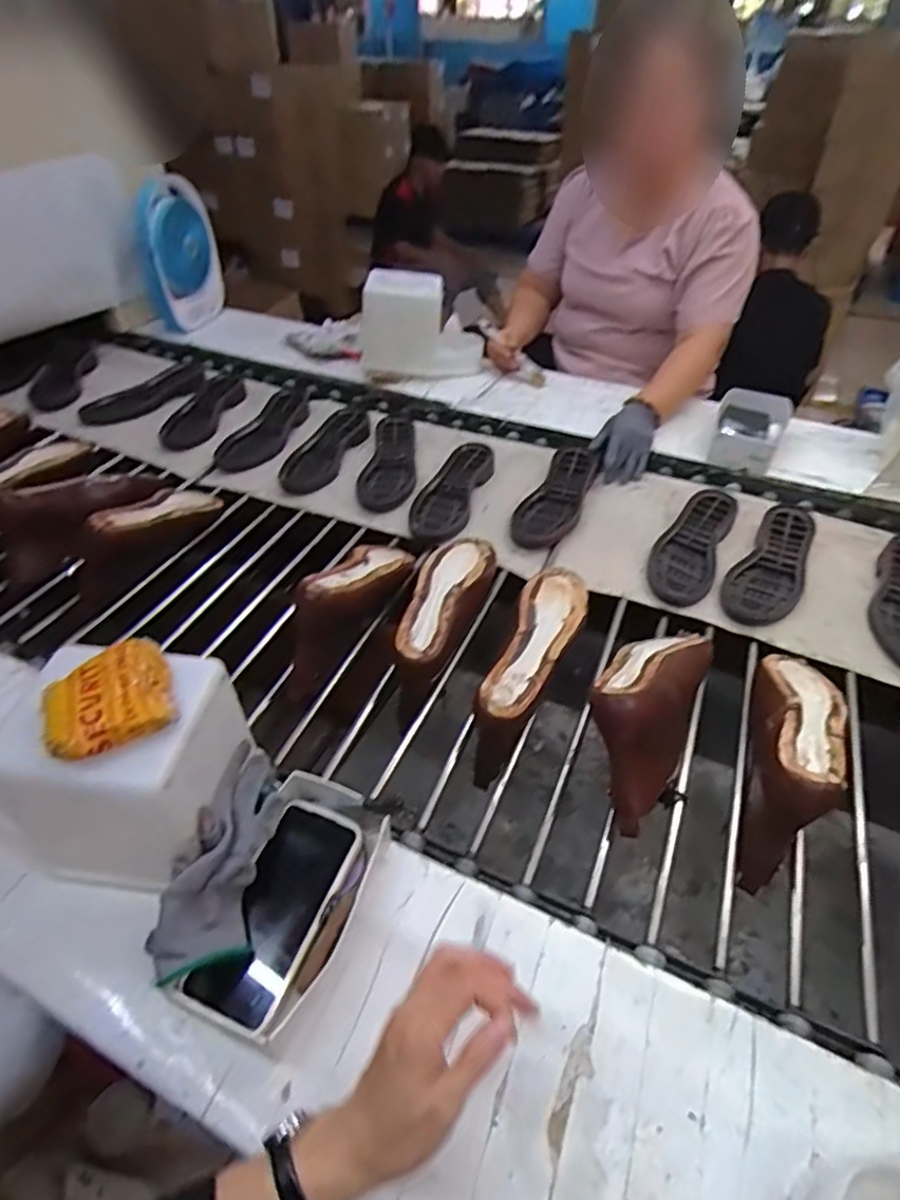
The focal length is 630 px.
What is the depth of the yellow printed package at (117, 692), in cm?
47.4
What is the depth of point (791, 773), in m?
0.613
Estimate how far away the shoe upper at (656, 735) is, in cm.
67.5
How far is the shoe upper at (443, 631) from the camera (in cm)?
81.0
